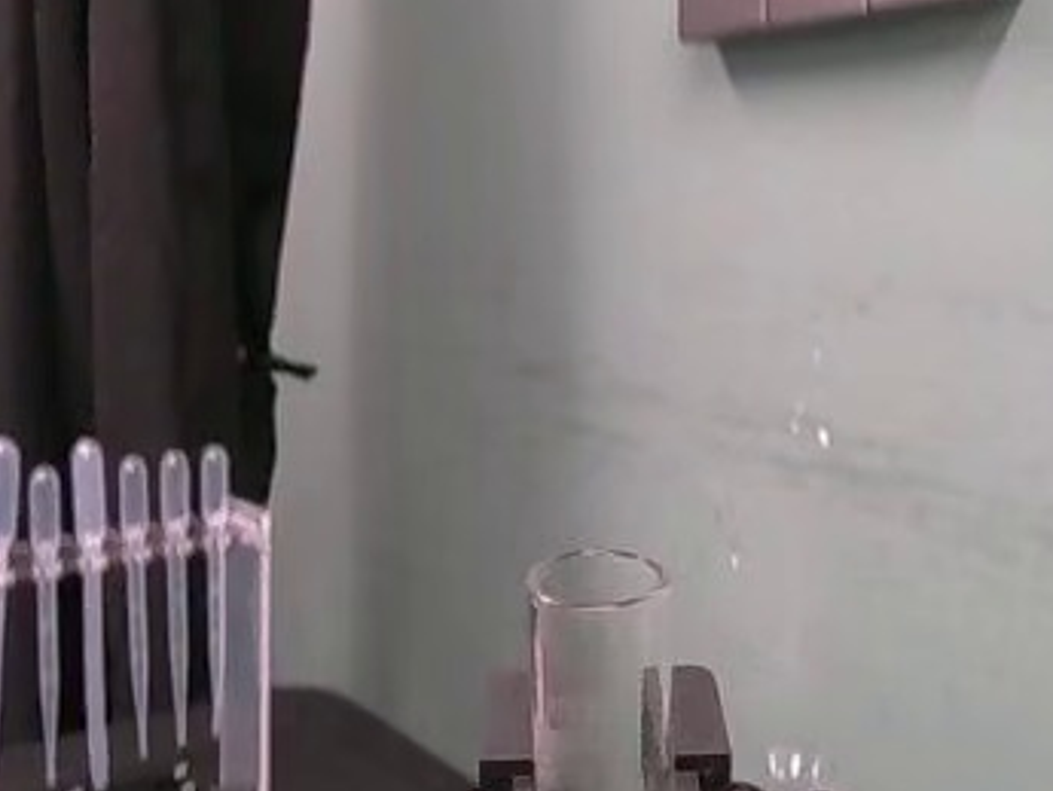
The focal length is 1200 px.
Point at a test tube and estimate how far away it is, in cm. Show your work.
Location: (599, 670)
Edge pixels: (536, 753), (670, 748)
Size in pixels = √((670 − 536)² + (753 − 748)²) = 134 px
Real size ≈ 1.7 cm
Distance from the camera = focal length × real size ÷ size in pixels = 1200 × 1.7 ÷ 134 = 15.2 cm
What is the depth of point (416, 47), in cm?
127.3
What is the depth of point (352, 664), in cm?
144.2
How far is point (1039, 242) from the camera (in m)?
0.725
